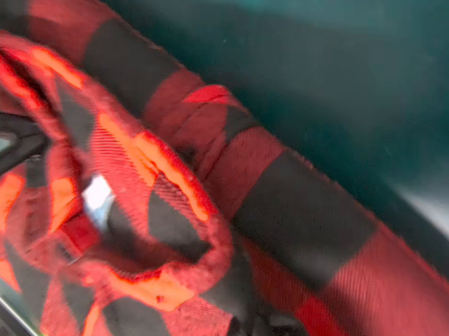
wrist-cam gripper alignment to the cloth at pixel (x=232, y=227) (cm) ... left 0; up 2
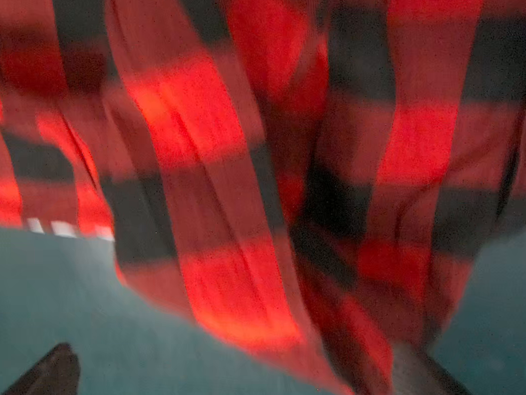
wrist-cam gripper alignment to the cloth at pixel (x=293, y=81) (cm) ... right 4; up 5
